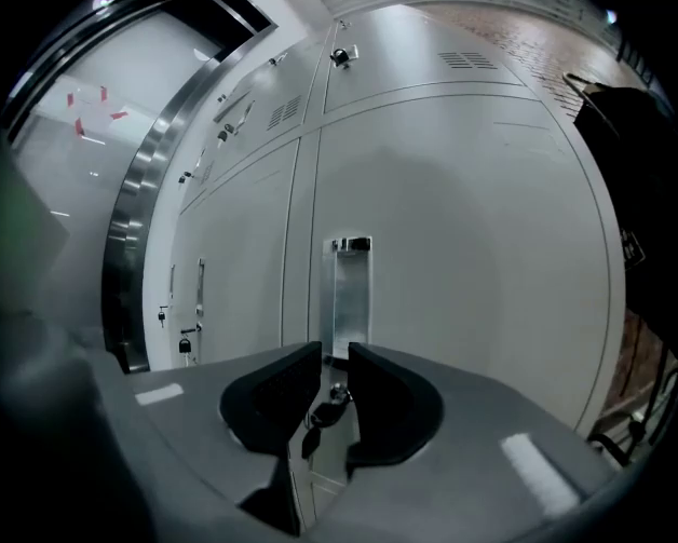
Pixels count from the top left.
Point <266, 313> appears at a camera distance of 6.5 inches.
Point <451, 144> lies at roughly 3.8 inches from the camera.
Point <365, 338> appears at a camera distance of 4.6 inches.
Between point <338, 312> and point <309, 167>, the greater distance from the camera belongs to point <309, 167>.
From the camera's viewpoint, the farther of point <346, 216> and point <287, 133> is point <287, 133>.
